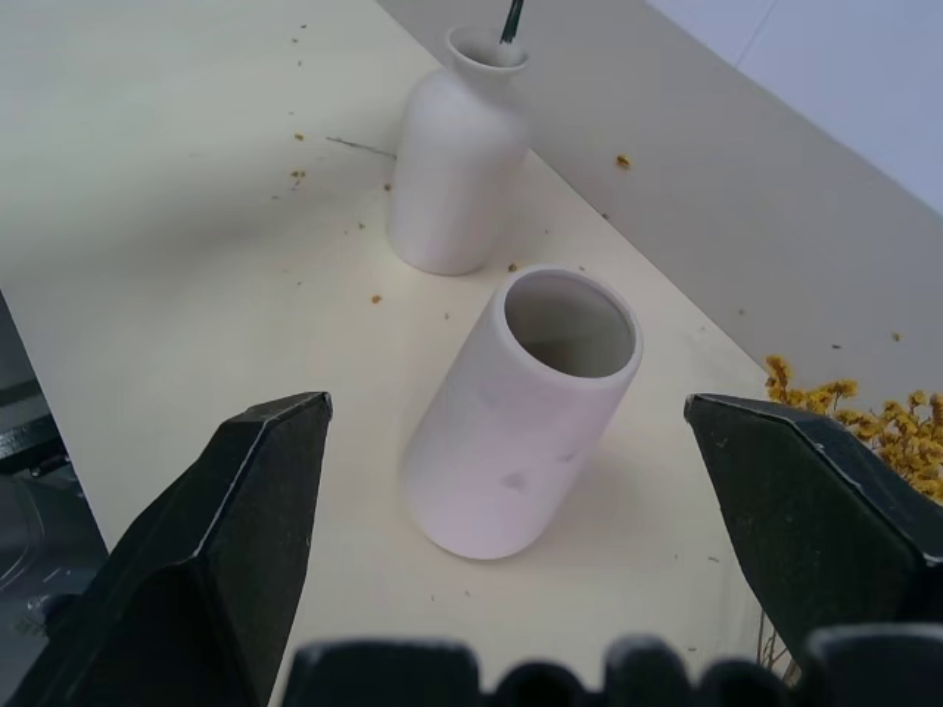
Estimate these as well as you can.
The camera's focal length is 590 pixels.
physical length of the tall vase near (466, 133) (centimeters):
14.6
the tall vase near (466, 133) z-depth (centimeters):
31.4
width across the tall vase near (466, 133) (centimeters):
7.0
